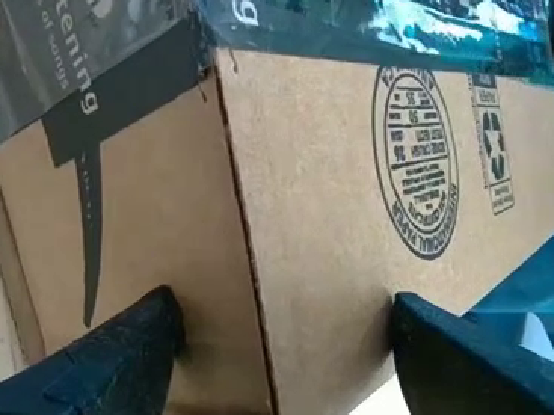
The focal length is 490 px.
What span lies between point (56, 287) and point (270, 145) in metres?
0.070

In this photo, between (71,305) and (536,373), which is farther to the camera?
(71,305)

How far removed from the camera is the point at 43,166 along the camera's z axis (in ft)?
0.371

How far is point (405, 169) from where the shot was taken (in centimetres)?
12.6

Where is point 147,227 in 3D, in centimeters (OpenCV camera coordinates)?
(-2.6, 0.4, 9.6)

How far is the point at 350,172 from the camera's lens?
0.107m

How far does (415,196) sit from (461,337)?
0.172 ft

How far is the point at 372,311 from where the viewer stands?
0.106 m

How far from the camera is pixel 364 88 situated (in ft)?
0.385

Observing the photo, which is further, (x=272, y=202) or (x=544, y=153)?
(x=544, y=153)

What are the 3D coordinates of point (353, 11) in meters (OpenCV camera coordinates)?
(0.018, -0.045, 0.118)

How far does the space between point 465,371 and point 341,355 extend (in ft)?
0.084

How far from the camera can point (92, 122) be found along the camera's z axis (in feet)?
0.330

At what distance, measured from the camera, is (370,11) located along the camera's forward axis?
12.4 centimetres

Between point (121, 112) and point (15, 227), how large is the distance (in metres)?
0.056

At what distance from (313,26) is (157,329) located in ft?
0.226

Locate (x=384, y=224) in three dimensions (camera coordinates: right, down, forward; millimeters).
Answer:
(24, 4, 114)

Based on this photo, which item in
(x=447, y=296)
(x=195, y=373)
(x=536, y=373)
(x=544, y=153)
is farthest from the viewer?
(x=544, y=153)

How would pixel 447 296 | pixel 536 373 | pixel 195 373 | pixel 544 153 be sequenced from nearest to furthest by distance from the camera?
1. pixel 536 373
2. pixel 195 373
3. pixel 447 296
4. pixel 544 153

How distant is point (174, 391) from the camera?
0.097 metres

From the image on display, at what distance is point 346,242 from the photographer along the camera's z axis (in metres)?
0.102

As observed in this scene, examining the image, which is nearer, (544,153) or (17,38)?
(17,38)

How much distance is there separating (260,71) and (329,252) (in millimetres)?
37
